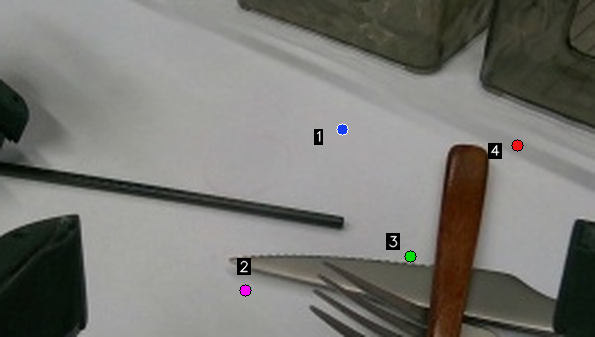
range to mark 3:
17.4cm
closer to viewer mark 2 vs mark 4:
mark 2
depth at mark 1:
22.6cm
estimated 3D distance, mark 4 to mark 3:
7.2cm
